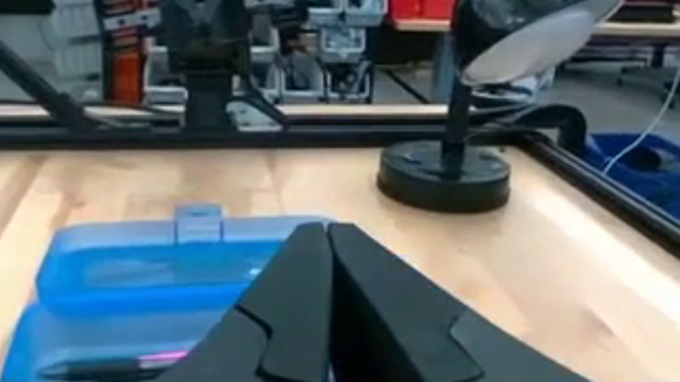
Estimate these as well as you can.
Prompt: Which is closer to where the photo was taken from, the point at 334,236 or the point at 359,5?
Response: The nearer one is the point at 334,236.

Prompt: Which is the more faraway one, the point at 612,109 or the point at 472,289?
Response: The point at 612,109 is deeper.

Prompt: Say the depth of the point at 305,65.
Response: Roughly 2.3 metres from the viewpoint.

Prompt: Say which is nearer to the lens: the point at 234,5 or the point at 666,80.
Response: The closer one is the point at 234,5.

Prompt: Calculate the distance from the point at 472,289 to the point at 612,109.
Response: Roughly 3.6 metres.

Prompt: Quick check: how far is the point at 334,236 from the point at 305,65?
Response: approx 2.3 metres

